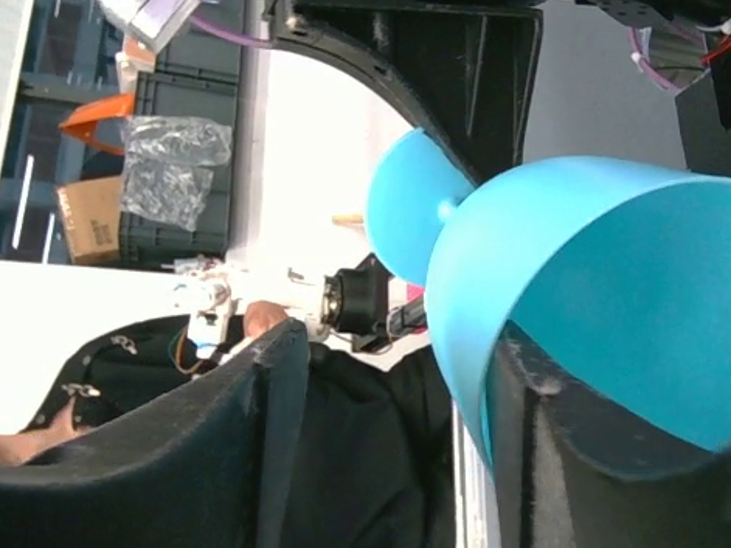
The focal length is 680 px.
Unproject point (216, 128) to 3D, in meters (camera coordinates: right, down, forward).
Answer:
(-0.490, -0.487, 2.277)

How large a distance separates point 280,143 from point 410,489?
1568 millimetres

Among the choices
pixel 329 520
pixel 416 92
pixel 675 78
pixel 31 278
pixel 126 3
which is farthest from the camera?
pixel 31 278

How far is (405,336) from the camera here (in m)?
1.088

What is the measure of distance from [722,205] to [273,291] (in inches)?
39.22

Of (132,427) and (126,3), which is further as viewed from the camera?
(126,3)

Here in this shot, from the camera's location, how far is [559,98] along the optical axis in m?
0.678

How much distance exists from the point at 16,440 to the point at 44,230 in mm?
1733

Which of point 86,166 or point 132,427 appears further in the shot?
point 86,166

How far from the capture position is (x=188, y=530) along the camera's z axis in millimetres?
78

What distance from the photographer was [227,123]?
7.743 feet

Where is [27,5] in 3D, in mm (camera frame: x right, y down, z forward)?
(-1330, -1064, 2736)

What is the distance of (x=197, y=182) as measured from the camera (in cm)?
224.6

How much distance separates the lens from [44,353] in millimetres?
2134

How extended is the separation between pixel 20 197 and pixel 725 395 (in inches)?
110.58

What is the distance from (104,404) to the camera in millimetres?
1165

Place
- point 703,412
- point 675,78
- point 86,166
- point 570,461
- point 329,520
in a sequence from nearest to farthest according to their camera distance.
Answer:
point 570,461
point 703,412
point 675,78
point 329,520
point 86,166

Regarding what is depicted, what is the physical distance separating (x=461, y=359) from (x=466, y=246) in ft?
0.099

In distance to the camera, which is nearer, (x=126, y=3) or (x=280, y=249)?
(x=126, y=3)

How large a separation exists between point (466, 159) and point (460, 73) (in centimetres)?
3.4

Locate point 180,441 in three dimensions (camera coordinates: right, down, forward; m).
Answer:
(-0.021, 0.019, 0.080)

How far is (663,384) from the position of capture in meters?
0.178

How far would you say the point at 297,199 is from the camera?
234.1 cm
